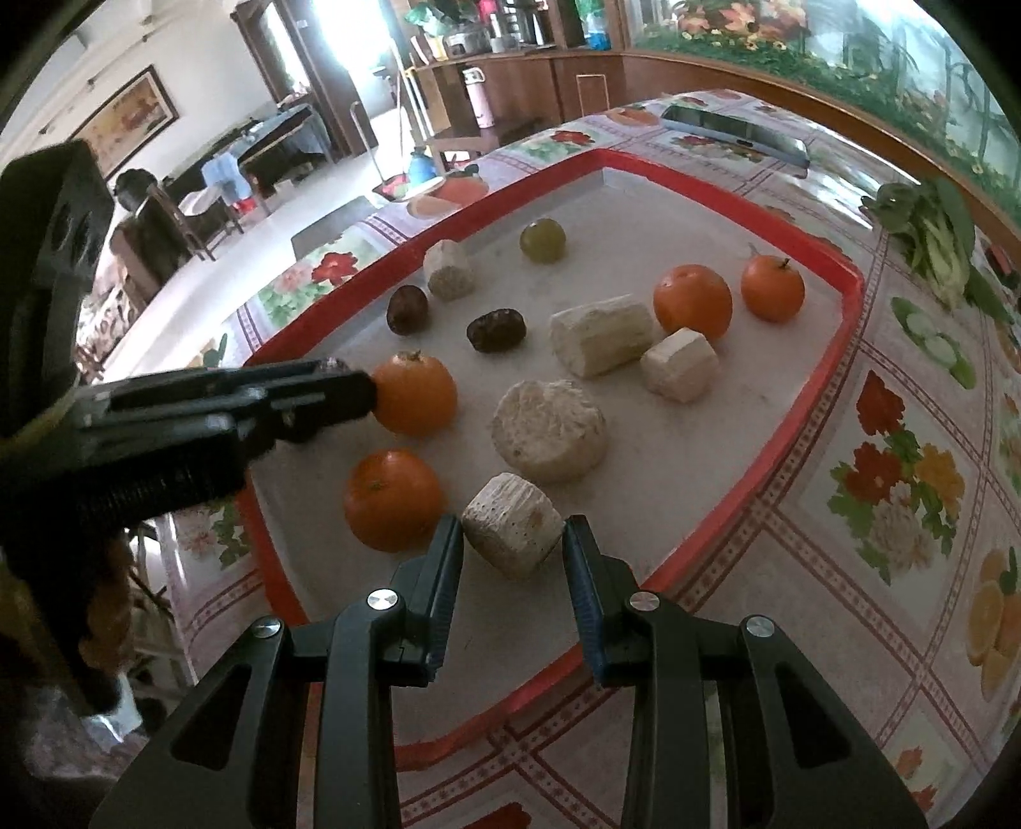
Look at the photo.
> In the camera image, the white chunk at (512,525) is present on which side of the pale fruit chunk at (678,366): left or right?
left
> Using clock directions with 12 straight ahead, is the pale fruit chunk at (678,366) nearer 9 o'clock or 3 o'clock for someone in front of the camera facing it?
9 o'clock
